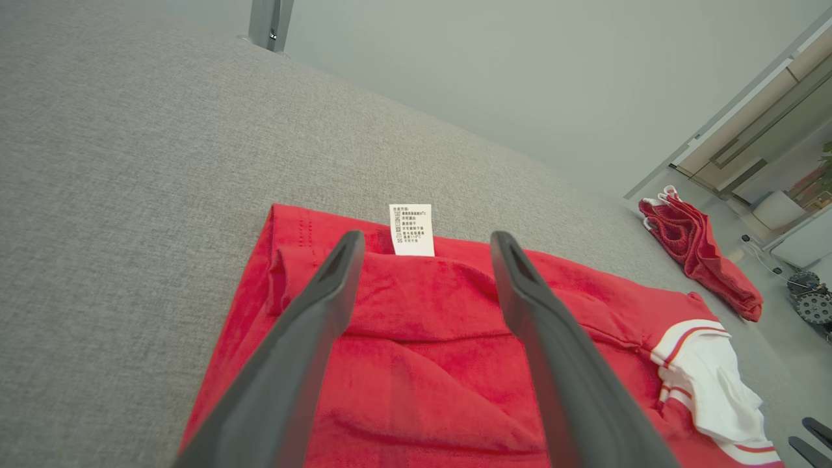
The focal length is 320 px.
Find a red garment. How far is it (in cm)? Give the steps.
Position in the image: (680, 223)
Edge pixels: (659, 200), (758, 320)
Size in the image = sqrt((758 - 659)^2 + (320 - 200)^2) = 156 px
True size ≈ 19.5 cm
Depth = focal length * true size / size in the image = 320 * 19.5 / 156 = 40.0 cm
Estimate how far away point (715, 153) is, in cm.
263.9
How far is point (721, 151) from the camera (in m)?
2.626
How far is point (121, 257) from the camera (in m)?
0.126
